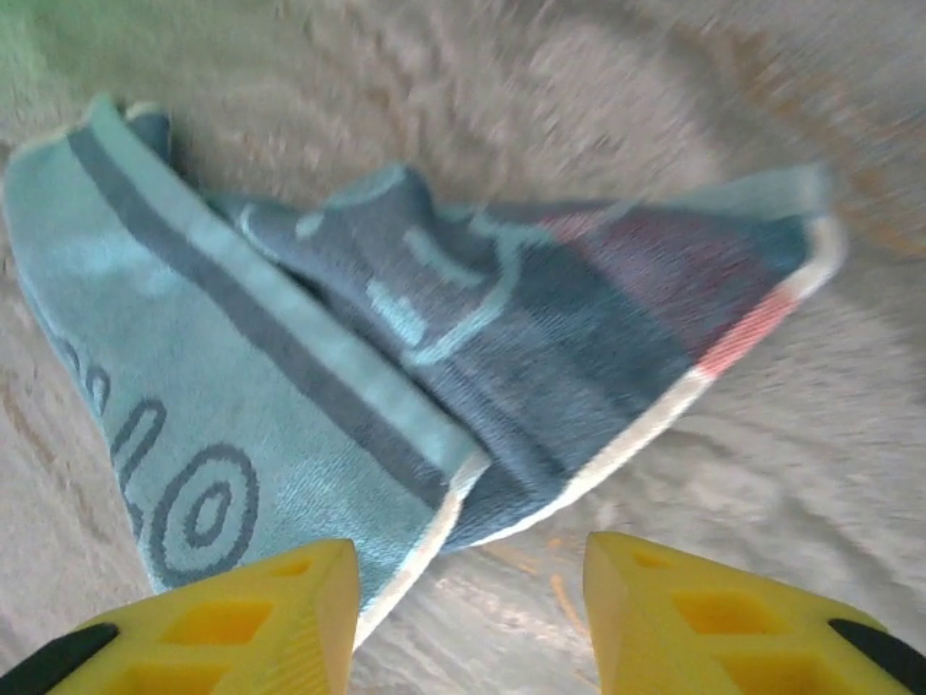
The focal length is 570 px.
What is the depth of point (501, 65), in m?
0.187
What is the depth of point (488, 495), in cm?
16.3
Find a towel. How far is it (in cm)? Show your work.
Pixel: (391, 369)
Opposite edges: (385, 614), (427, 187)
Apparent span = √((427 - 385)² + (614 - 187)²) = 429 px
Real span ≈ 12.8 cm
Depth = focal length × real span / apparent span = 570 × 12.8 / 429 = 17.0 cm
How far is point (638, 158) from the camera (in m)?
0.170
